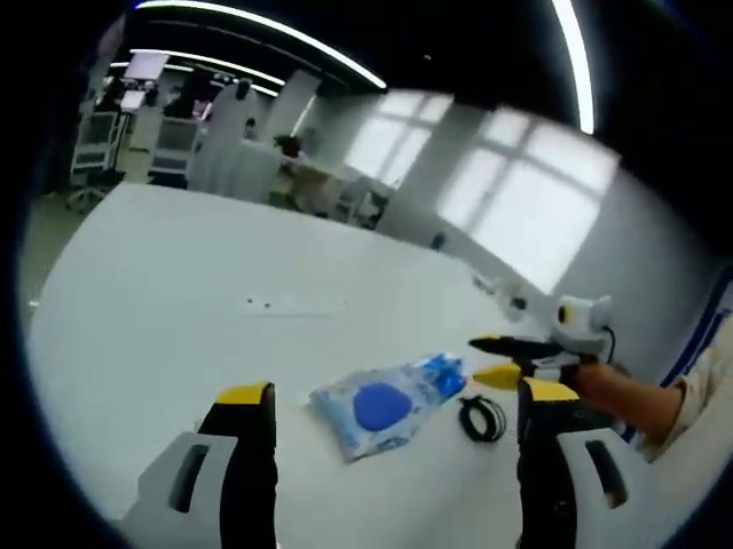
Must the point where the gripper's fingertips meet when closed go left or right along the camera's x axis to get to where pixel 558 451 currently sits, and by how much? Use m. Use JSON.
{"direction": "right", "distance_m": 0.059}

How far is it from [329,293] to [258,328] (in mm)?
225

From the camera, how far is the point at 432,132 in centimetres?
291.0

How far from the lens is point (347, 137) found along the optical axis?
404.6cm

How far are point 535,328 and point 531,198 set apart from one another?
4.848 ft

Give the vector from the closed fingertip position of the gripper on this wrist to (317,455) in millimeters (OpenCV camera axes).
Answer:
(-86, 159, 105)

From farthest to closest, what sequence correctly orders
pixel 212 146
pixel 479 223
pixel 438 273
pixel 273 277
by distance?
pixel 479 223, pixel 212 146, pixel 438 273, pixel 273 277

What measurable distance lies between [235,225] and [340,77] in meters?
5.111

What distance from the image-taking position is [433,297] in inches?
34.92

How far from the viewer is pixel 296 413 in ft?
0.875

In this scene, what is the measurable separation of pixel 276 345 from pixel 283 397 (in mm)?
94

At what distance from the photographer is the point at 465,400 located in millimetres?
441

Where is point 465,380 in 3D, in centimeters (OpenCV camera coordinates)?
(16.9, 22.3, 50.5)

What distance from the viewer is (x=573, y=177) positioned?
1.815m

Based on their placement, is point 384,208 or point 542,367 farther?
point 384,208

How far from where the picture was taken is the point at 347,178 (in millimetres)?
3015

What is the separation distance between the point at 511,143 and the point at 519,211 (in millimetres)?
858

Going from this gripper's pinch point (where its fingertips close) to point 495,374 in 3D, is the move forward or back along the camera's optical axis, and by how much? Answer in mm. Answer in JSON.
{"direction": "forward", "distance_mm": 104}

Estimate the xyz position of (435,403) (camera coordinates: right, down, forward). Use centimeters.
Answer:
(8.0, 21.6, 39.2)

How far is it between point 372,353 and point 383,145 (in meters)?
3.811

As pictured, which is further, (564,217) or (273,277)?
(564,217)

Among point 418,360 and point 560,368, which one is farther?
point 418,360

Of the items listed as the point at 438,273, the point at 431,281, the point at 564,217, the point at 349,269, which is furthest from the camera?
the point at 564,217

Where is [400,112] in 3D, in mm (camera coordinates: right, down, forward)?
(147, -2781, 3283)

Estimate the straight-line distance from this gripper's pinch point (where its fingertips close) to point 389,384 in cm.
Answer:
28.8

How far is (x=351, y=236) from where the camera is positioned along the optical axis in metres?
1.020

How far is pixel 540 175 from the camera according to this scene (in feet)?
6.740
